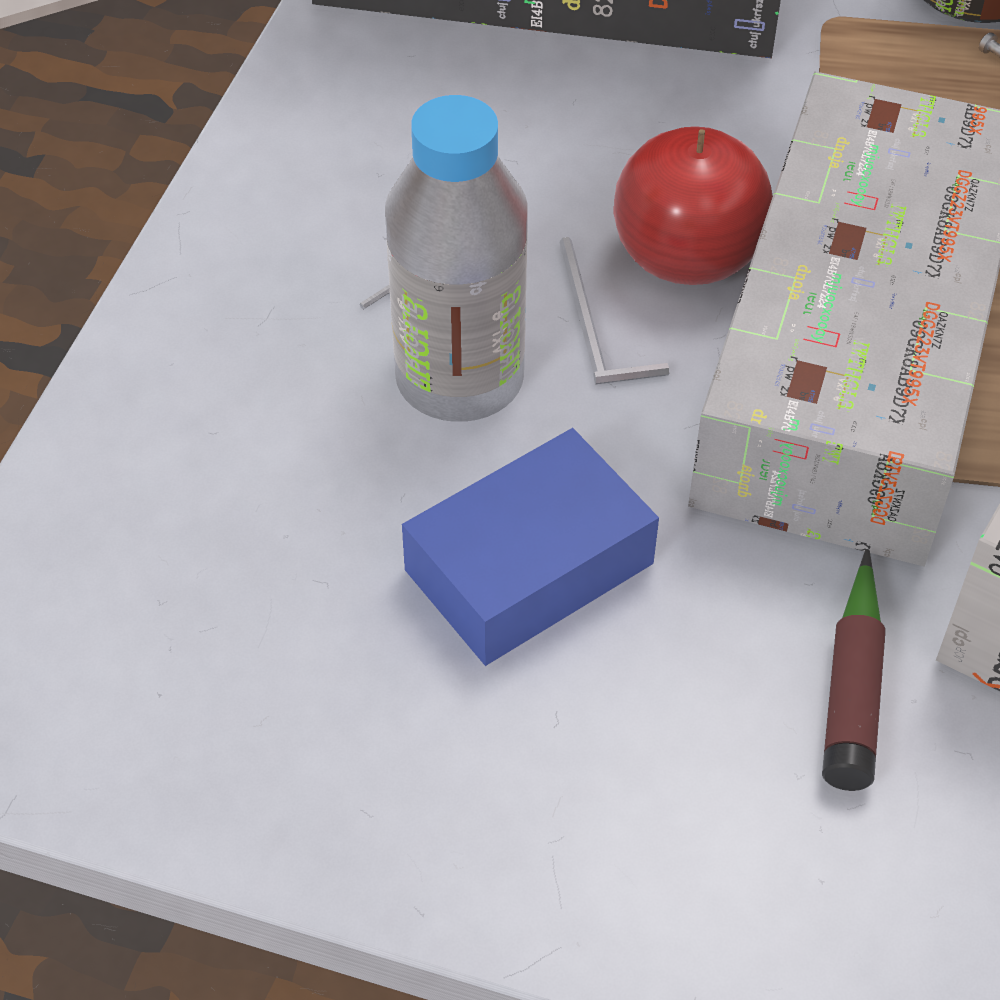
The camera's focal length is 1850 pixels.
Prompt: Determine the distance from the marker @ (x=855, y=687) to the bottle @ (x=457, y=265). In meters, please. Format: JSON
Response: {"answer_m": 0.202}

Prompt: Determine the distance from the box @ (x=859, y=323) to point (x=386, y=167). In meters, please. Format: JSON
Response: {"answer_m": 0.240}

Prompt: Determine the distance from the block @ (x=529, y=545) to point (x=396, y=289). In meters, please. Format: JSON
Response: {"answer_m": 0.110}

